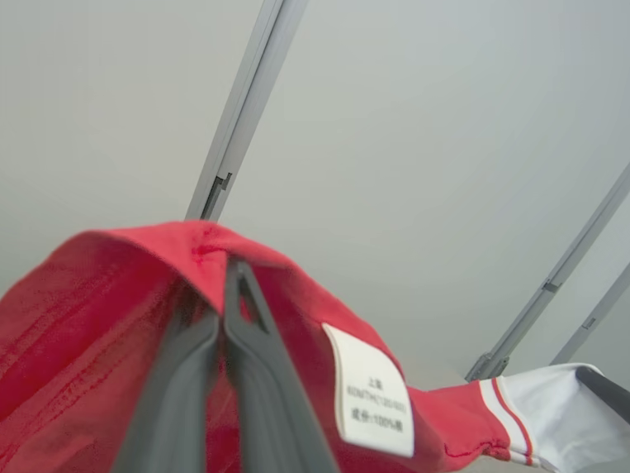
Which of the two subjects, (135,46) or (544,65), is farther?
(544,65)

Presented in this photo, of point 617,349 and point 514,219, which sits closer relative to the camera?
point 514,219

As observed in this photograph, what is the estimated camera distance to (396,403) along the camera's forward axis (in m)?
0.113

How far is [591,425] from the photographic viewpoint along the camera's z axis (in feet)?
1.048

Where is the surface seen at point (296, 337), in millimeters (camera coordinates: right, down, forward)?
(-6, 30, 120)

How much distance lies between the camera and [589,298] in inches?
52.20

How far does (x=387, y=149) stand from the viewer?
86.6 centimetres

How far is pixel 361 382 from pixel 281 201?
28.13 inches

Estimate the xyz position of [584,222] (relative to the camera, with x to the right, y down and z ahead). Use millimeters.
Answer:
(746, -37, 1280)

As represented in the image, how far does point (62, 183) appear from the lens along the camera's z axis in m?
0.592

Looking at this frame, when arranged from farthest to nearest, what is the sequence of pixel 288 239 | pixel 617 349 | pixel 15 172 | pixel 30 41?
pixel 617 349
pixel 288 239
pixel 15 172
pixel 30 41

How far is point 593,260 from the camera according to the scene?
133.0cm

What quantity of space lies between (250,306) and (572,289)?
4.897 feet

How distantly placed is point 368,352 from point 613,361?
1400mm

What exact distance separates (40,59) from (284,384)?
654 millimetres

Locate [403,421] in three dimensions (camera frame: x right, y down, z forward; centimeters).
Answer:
(2.3, 4.9, 11.1)

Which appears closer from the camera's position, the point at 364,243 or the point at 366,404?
the point at 366,404

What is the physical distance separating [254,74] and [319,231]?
35.2 centimetres

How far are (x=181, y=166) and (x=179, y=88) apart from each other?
0.427 ft

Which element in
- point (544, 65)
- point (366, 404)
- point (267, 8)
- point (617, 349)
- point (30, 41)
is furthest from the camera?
point (617, 349)

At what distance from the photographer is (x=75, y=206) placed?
617 mm

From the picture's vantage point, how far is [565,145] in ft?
3.590

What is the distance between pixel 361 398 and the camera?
4.12 inches
